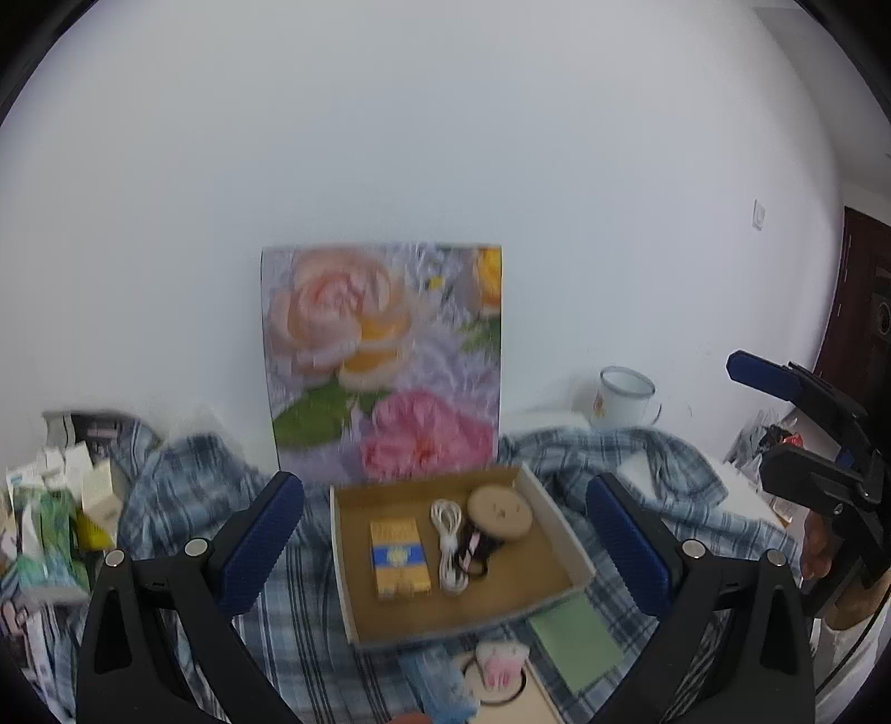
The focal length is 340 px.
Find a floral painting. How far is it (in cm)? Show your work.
Location: (382, 340)
Edges: (266, 367), (500, 359)
Size in pixels = √((500 - 266)² + (367 - 359)²) = 234 px
True size ≈ 29.1 cm
Depth = focal length × true size / size in pixels = 340 × 29.1 / 234 = 42.3 cm
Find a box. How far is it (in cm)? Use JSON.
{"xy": [552, 551], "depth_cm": 34.3}
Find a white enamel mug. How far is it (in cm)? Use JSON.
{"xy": [626, 393], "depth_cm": 50.7}
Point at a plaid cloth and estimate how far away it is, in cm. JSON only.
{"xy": [190, 483], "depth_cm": 30.4}
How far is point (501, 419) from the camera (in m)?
0.599
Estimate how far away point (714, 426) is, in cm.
97.6
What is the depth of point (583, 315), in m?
0.567
